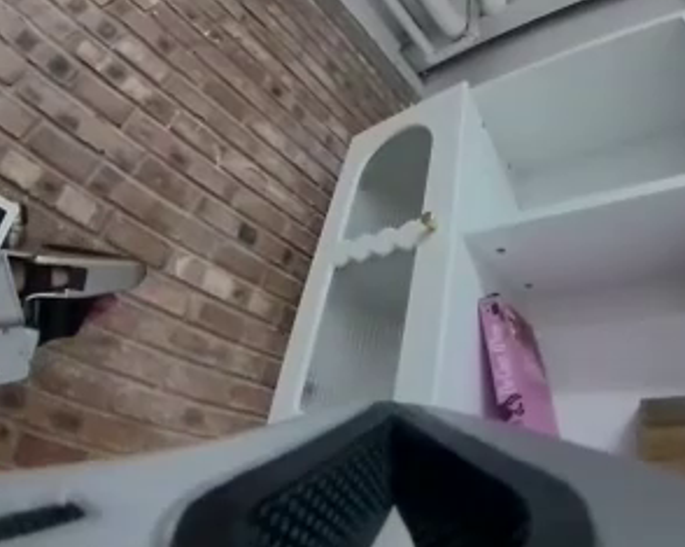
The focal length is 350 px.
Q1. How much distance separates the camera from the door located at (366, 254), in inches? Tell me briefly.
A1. The distance from the camera to the door located at (366, 254) is 21.8 in.

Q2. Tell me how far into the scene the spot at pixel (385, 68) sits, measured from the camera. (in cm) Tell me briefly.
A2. From the viewpoint of this photo, the spot at pixel (385, 68) is 112.5 cm away.

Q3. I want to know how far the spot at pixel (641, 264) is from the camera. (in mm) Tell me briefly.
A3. In this image, the depth of the spot at pixel (641, 264) is roughly 387 mm.

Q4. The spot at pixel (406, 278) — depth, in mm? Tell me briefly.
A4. From where the picture was taken, the spot at pixel (406, 278) is about 600 mm away.

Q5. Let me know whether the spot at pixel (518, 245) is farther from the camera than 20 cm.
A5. yes

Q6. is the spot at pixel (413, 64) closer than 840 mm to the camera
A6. no

